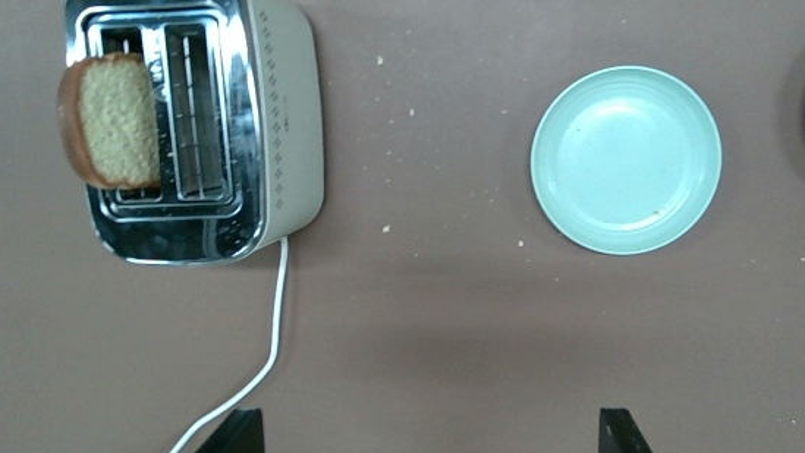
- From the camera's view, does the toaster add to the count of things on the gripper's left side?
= yes
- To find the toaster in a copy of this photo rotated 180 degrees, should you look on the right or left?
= right
